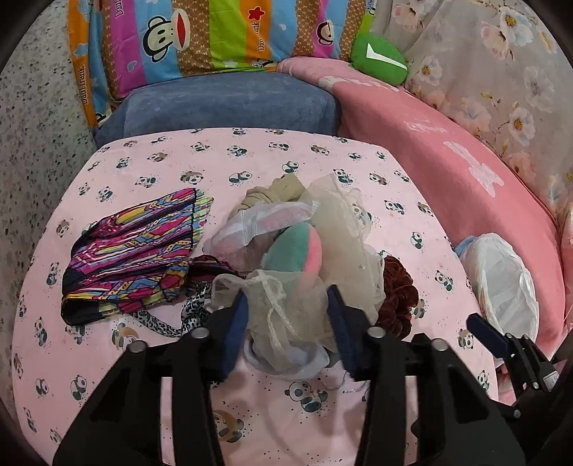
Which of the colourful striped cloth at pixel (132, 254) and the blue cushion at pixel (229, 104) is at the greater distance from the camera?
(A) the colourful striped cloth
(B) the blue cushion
B
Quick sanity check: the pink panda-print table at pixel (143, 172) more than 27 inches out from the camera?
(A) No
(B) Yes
A
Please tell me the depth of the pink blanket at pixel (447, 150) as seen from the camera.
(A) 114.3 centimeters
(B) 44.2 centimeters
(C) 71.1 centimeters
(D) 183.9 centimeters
B
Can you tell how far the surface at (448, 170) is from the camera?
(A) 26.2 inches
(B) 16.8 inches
B
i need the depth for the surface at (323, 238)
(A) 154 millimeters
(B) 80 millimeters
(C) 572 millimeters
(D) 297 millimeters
A
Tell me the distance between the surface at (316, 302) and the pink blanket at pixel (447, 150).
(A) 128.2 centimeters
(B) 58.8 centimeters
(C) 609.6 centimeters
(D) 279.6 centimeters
B
